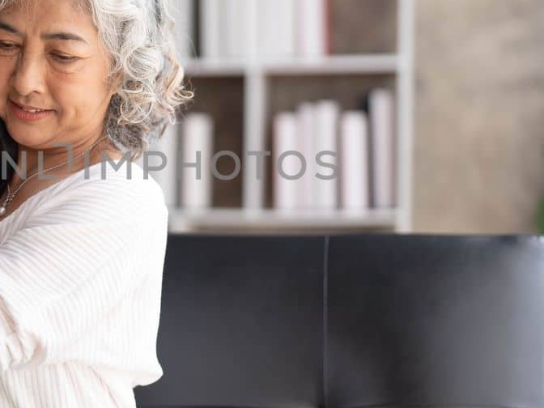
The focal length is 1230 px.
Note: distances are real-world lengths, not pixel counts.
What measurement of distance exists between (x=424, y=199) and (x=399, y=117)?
40 centimetres

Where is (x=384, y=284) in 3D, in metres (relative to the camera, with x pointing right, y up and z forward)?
(0.17, -0.12, 1.89)

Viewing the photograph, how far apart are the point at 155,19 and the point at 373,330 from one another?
570 millimetres

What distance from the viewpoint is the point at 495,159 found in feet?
12.1

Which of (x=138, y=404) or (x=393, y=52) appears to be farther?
(x=393, y=52)

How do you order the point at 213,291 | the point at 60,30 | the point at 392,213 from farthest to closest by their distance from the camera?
the point at 392,213, the point at 213,291, the point at 60,30

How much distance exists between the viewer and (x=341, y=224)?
3535 mm

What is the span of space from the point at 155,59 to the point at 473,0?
2.17m

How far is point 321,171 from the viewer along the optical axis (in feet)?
11.4

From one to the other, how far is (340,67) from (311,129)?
0.19m

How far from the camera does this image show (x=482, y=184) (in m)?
3.70

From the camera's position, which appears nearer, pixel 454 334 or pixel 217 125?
pixel 454 334

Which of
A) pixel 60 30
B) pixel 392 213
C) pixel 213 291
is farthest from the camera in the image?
pixel 392 213

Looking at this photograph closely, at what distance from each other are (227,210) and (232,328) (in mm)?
1597

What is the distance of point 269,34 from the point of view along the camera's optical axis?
3434mm

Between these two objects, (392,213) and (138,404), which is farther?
(392,213)

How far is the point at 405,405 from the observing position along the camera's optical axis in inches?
72.7

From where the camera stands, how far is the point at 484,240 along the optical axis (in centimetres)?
191

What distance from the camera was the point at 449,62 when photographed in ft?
12.2

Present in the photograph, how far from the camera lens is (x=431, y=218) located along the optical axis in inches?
146

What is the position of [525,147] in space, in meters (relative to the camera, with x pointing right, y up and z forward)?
(0.74, 0.17, 3.69)

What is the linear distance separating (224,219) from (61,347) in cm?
201

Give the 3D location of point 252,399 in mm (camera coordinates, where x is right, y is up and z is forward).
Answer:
(-31, -295, 1879)
